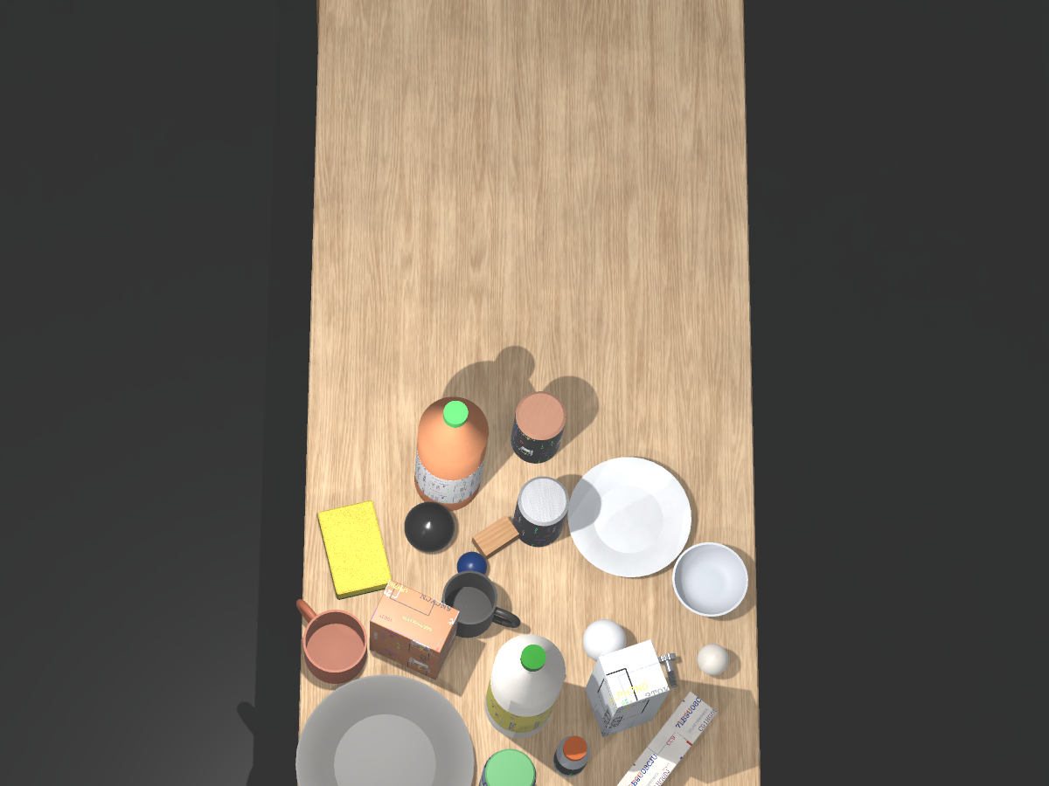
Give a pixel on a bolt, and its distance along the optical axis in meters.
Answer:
(669, 667), 3.542 meters

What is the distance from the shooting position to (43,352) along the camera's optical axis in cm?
457.3

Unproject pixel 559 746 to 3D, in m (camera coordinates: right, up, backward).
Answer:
(0.045, -0.447, -3.442)

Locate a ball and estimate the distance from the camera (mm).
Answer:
(603,638), 3507 mm

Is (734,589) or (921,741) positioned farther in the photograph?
(921,741)

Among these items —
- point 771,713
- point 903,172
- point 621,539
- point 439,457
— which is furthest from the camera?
point 903,172

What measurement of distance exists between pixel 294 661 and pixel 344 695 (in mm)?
953

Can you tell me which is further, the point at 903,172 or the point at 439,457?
the point at 903,172

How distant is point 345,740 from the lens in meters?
3.502

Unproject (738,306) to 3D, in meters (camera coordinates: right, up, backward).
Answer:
(0.291, 0.117, -3.711)

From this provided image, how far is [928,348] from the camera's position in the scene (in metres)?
4.670

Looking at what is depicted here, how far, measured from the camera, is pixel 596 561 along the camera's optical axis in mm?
3578

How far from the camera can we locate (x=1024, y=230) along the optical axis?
15.566 feet

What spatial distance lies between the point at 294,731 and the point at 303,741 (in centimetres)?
94.0

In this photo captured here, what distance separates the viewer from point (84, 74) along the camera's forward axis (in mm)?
4725

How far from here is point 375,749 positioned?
3.500 m

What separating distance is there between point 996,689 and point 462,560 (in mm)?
1312

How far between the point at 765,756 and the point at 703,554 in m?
0.947

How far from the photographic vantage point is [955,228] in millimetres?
4738
